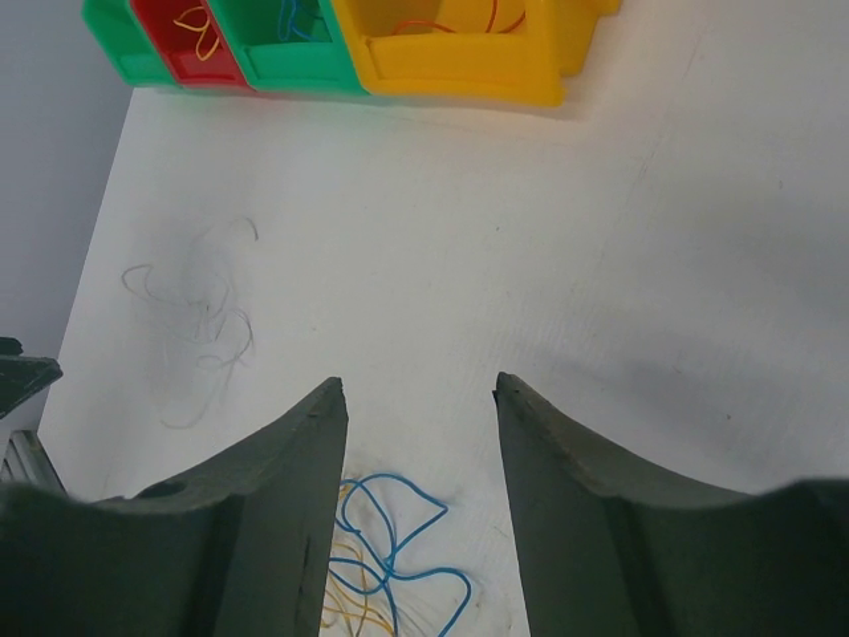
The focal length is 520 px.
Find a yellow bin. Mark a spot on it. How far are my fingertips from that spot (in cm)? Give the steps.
Where the fingertips would meet: pixel (421, 386), depth: about 14.9 cm
Yellow bin: pixel (502, 49), depth: about 21.3 cm
Forward = object depth - fingertip depth = 21.3 - 14.9 = 6.4 cm
Right of the fingertips: about 3.3 cm
Down from the fingertips: about -13.2 cm
Straight-line distance = sqrt(forward^2 + right^2 + down^2) = sqrt(6.4^2 + 3.3^2 + (-13.2)^2) = 15.0 cm
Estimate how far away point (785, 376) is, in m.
0.18
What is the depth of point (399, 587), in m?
0.27
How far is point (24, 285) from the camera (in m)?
0.63
